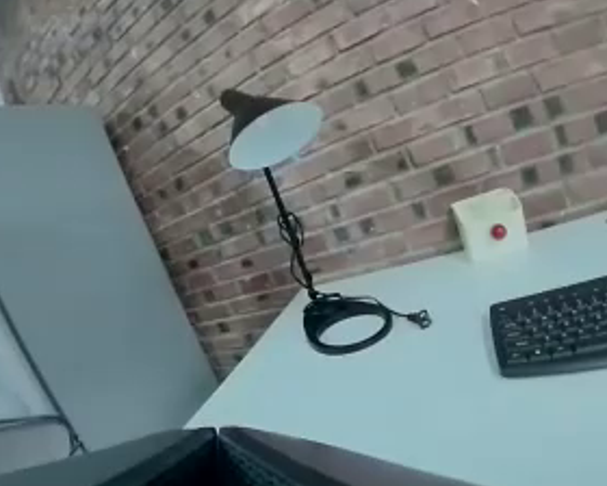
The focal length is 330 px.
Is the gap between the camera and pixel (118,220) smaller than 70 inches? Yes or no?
yes
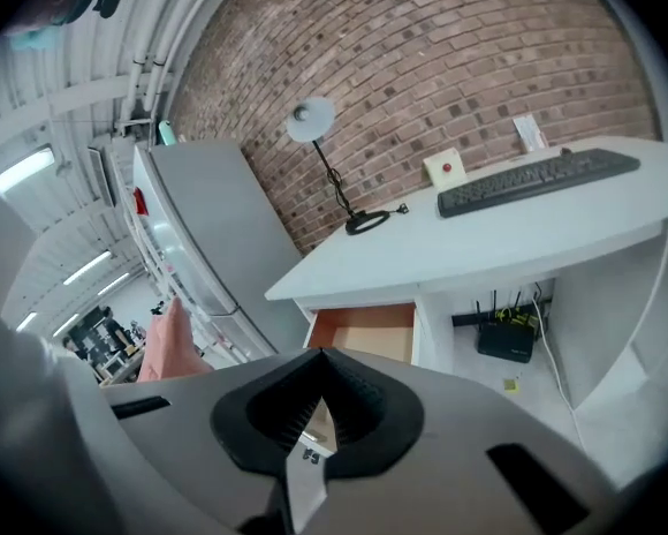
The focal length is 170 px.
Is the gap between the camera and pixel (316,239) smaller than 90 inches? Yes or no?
yes
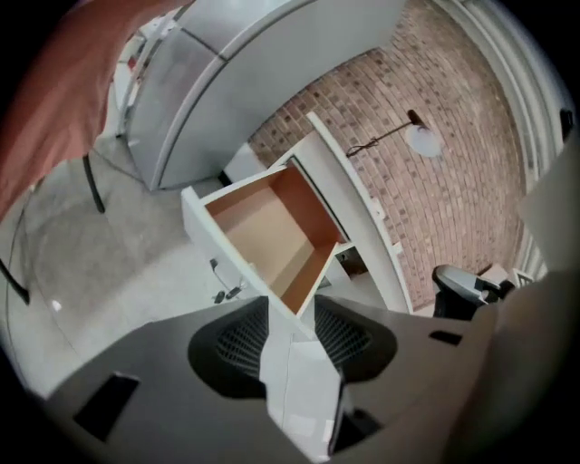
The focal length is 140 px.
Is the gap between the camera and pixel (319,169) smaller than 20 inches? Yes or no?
yes
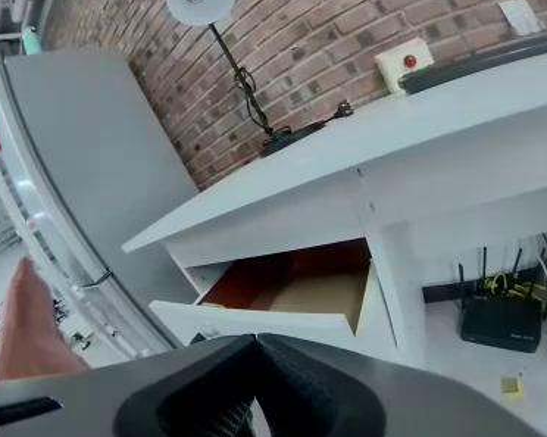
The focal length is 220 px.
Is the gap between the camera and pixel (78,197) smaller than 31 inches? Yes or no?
yes
